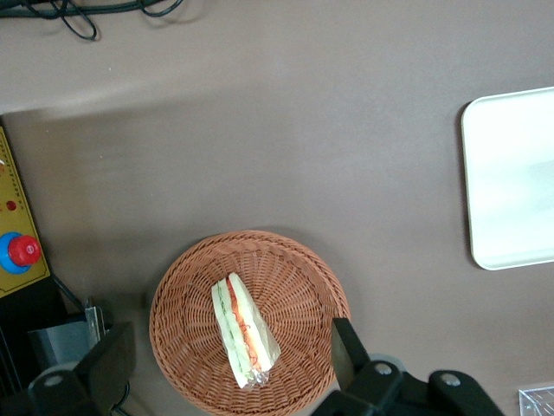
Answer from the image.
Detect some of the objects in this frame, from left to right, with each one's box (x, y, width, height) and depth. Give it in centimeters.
yellow control box: [0, 127, 50, 171], 47.2 cm
brown wicker basket: [150, 231, 200, 185], 52.0 cm
wrapped sandwich: [211, 273, 69, 115], 43.0 cm
white rectangular tray: [461, 88, 93, 182], 50.7 cm

